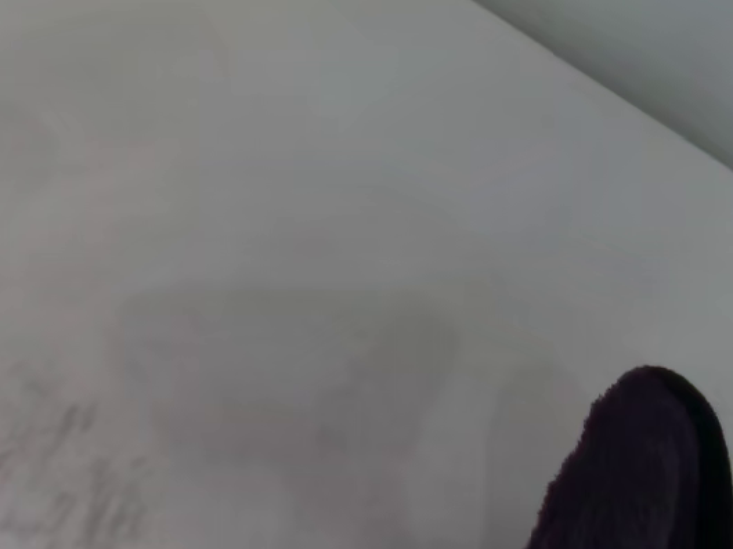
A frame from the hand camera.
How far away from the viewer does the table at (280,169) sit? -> 0.320 m
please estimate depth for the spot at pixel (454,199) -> 0.326 m
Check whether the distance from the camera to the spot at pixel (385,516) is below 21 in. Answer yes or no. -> Yes
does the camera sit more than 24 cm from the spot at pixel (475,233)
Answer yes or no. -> Yes
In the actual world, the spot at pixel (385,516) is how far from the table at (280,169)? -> 0.137 m
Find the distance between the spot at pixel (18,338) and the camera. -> 0.268 m
